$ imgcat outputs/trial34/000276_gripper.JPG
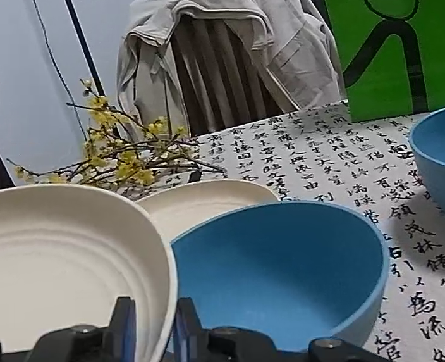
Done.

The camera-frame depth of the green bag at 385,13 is five hundred seventy-four millimetres.
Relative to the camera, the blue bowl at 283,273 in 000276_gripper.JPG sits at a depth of three hundred thirty-seven millimetres.
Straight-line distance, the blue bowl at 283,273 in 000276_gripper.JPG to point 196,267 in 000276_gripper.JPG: sixty-five millimetres.
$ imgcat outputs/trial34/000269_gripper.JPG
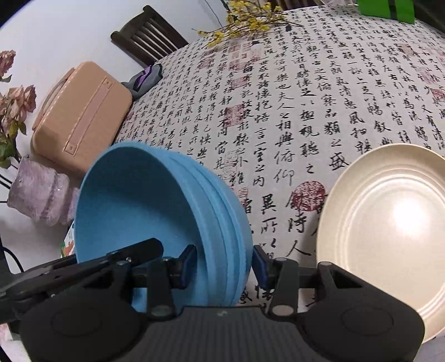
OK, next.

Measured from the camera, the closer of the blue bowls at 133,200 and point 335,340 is point 335,340.
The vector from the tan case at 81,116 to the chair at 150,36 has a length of seven hundred twenty-one millimetres.
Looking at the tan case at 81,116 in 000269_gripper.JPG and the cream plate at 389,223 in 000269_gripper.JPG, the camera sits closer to the cream plate.
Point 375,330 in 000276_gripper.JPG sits two hundred ninety-five millimetres from the camera.
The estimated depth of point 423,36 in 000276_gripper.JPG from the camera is five hundred seventy-four millimetres.
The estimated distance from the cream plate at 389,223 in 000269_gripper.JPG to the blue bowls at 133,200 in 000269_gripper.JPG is two hundred sixty-four millimetres.
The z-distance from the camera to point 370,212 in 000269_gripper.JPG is one hundred eighty-two millimetres.
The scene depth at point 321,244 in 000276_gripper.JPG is three hundred twenty millimetres.
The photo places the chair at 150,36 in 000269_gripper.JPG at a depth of seven hundred seventy-seven millimetres.
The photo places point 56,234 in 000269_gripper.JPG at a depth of four hundred eighty-two millimetres.
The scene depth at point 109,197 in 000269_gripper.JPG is one hundred sixty-three millimetres.
